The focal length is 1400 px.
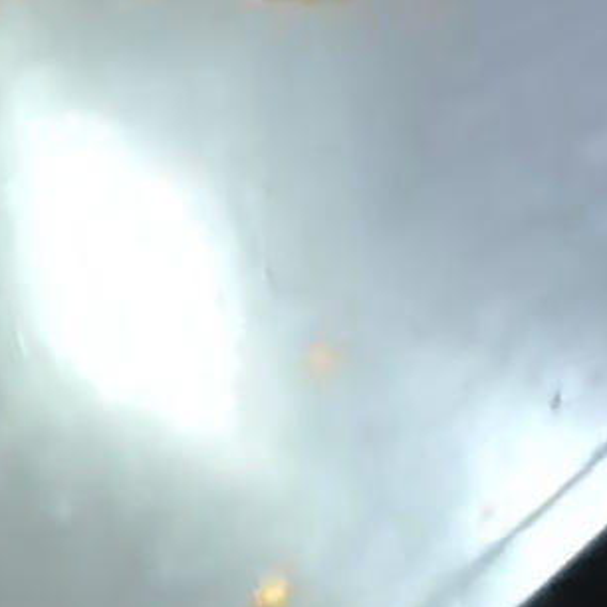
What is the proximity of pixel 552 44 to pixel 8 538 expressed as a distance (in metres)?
0.383

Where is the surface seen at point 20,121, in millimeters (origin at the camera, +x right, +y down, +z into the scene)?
(-143, -91, 716)

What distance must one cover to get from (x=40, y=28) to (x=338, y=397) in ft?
0.951

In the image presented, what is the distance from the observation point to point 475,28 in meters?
0.746

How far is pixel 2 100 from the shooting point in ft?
2.374

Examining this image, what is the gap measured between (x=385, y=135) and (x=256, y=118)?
6.7cm

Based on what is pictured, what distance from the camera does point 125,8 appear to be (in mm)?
765

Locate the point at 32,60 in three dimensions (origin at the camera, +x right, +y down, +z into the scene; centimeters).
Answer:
(-14.2, -12.6, 74.3)

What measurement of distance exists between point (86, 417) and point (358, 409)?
0.115 metres

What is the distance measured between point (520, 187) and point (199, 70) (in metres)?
0.181

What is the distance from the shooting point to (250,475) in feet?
1.836

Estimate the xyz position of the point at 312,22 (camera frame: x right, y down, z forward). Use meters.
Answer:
(0.005, -0.147, 0.753)

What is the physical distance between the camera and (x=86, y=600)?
52.3 centimetres

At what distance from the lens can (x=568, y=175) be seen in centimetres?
68.6

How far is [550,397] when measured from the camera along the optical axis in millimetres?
573

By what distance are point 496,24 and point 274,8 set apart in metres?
0.118

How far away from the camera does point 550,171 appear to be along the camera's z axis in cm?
68.9

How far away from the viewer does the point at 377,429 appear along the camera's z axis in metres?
0.577
